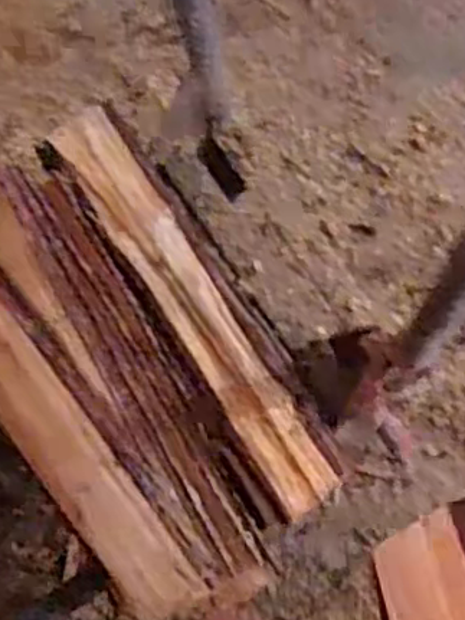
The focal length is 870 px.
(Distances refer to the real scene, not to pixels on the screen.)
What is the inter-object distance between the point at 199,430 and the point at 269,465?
81 millimetres

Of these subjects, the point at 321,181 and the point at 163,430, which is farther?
the point at 321,181

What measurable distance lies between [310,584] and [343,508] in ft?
0.348

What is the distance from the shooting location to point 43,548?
1123mm

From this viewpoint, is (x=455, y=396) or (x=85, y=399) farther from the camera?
(x=455, y=396)

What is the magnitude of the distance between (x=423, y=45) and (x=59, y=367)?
2.190 ft

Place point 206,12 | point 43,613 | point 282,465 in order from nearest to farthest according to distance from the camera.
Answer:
point 282,465
point 43,613
point 206,12

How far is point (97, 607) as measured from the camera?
1090mm

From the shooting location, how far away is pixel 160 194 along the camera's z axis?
0.943 m

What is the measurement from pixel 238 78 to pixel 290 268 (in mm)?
364

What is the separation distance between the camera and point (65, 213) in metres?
0.931

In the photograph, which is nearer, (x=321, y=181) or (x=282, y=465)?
(x=282, y=465)

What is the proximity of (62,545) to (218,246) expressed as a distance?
1.453 feet

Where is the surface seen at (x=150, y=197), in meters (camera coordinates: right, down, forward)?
(-0.088, -0.120, 0.941)

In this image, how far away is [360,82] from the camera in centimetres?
120.6

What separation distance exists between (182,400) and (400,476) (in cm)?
35.9

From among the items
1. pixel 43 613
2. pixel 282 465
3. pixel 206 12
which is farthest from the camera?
pixel 206 12

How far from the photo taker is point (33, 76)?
1230mm

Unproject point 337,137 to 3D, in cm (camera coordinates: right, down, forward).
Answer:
(14.3, -23.5, 119.9)

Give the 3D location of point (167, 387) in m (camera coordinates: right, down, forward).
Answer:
(-0.067, 0.081, 0.896)

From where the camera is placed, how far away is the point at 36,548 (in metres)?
1.128

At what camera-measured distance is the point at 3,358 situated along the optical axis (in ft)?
3.079

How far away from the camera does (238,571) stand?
2.812ft
